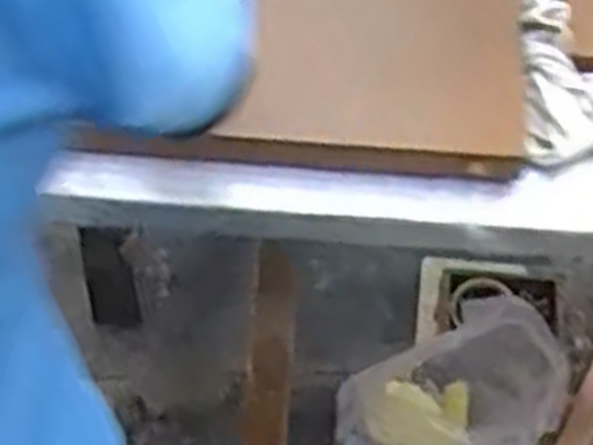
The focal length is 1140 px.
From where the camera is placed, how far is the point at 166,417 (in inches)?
63.82

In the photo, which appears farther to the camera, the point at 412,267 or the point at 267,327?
the point at 412,267

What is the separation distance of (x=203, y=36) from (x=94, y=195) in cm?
42.4

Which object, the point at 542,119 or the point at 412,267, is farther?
the point at 412,267

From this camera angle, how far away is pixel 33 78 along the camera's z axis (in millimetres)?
311

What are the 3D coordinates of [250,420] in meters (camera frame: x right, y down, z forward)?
(-0.061, 0.264, 1.538)

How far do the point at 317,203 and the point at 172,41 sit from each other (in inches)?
17.76

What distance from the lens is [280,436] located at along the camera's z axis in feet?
5.033

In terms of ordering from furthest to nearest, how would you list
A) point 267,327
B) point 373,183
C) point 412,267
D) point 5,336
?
point 412,267 > point 267,327 > point 373,183 > point 5,336

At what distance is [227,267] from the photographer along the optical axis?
179.5cm

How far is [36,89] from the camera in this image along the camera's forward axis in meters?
0.314

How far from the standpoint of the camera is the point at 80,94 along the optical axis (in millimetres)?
330

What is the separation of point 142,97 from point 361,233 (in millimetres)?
487

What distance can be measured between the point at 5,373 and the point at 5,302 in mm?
49

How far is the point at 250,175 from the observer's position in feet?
2.597

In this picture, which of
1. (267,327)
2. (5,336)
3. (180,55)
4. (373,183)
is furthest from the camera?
(267,327)

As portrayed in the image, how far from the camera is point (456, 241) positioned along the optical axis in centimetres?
81.7

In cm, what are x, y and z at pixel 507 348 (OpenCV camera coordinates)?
(27.0, 16.1, 144.7)

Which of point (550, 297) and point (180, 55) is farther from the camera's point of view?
point (550, 297)

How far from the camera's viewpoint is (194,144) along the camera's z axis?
78.5 centimetres

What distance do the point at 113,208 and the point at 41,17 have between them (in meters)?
0.511

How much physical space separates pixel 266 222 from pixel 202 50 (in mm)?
444

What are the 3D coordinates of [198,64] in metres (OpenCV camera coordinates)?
(-0.033, -0.054, 0.388)
